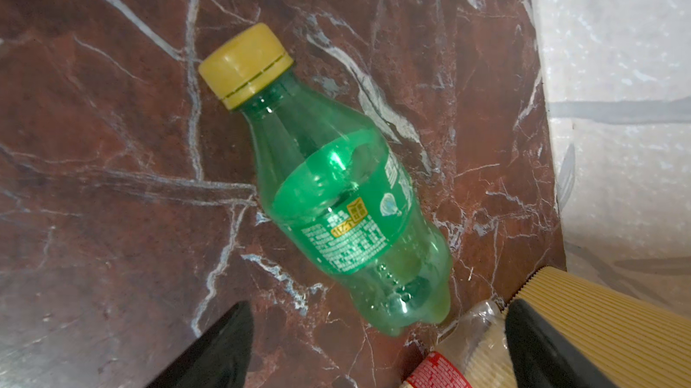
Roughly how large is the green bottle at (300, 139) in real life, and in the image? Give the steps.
Physical size ≈ 14.5 cm
Edges: (233, 38), (422, 321)
Size in the image = √((422 - 233)² + (321 - 38)²) = 340 px
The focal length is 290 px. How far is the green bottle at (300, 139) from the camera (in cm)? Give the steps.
Depth = focal length · physical size / size in the image = 290 · 14.5 / 340 = 12.4 cm
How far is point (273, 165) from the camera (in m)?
0.117
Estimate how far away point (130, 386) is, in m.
0.130
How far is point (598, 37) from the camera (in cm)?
27.4
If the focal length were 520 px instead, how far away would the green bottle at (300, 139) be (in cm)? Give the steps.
Depth = focal length · physical size / size in the image = 520 · 14.5 / 340 = 22.2 cm
